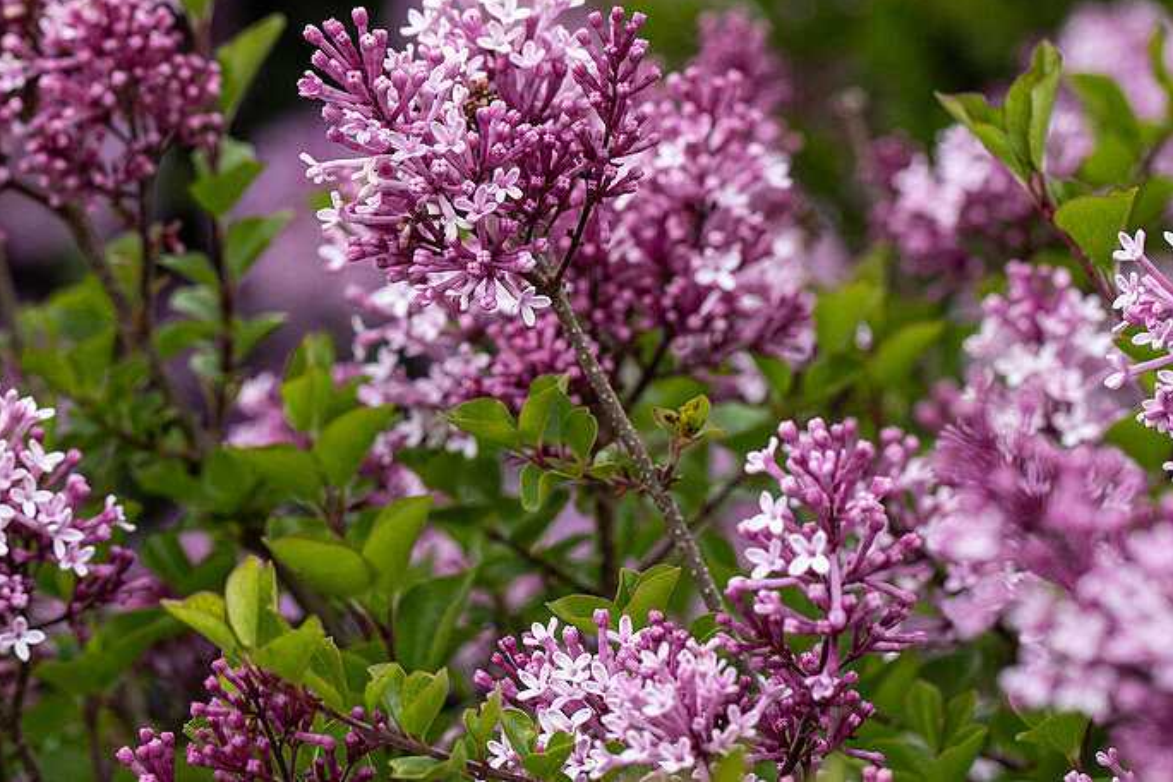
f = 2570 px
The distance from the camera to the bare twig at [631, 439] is 20 inches.
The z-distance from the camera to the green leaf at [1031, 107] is 22 inches.
